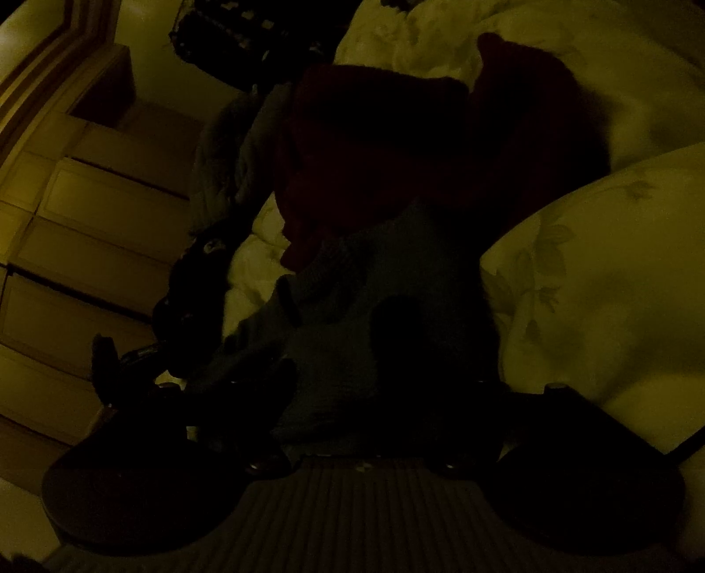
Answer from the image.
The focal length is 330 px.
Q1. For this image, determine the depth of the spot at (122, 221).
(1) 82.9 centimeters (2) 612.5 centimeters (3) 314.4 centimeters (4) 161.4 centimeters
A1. 4

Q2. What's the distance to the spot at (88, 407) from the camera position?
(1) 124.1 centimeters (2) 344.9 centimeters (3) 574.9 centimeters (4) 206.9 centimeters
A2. 1

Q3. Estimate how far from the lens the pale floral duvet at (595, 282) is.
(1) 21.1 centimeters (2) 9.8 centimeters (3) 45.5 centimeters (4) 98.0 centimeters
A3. 2

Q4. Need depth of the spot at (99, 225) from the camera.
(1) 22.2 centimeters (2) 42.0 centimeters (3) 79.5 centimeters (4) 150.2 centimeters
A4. 4

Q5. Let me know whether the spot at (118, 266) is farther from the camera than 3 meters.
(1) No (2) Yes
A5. 1

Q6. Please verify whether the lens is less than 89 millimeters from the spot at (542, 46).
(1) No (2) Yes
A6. 1

